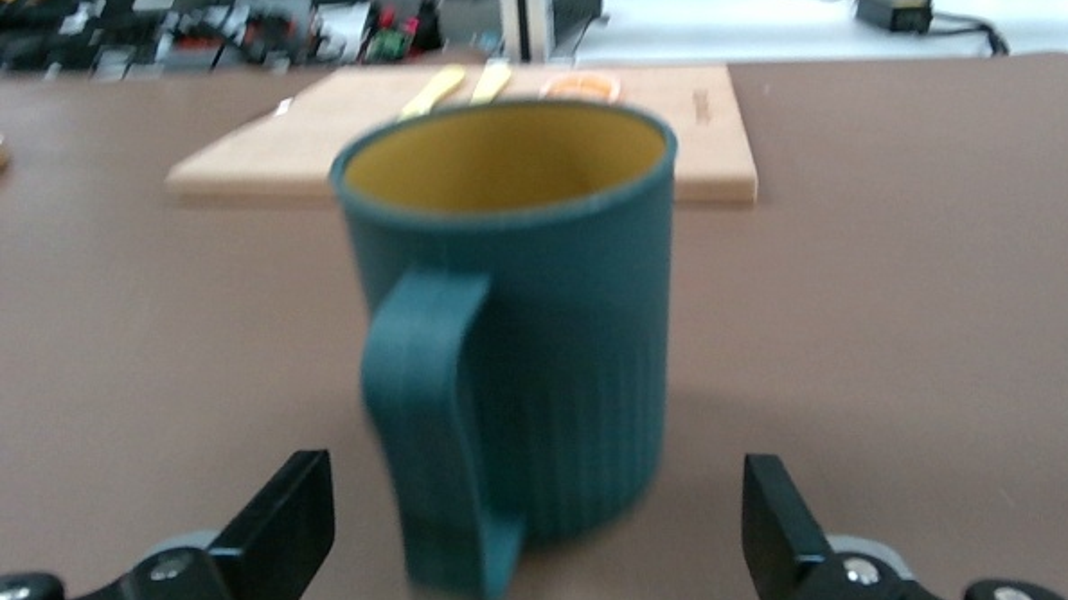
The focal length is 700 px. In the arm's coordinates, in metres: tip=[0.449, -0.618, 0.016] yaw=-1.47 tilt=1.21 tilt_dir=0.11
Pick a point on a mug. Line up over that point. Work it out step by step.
Mug: pixel (524, 329)
Spot straight below the gripper: (537, 493)
Error right in the image ≈ 0.002 m
Error up in the image ≈ -0.001 m
Image right, in the arm's axes = (cos(yaw), sin(yaw)) = (cos(-1.47), sin(-1.47)) = (0.101, -0.995)
Image up, in the arm's axes = (-sin(yaw), cos(yaw)) = (0.995, 0.101)
Move = error right × image right + error up × image up = 0.002 × (0.101, -0.995) + (-0.001) × (0.995, 0.101) = (-0.001, -0.002) m
Target = tip + move = (0.449, -0.618) + (-0.001, -0.002) = (0.448, -0.620) m
Length of the move = √((-0.001)² + (-0.002)²) = 0.002 m
Lined up already (within 0.02 m)? 0.002 < 0.02, so yes
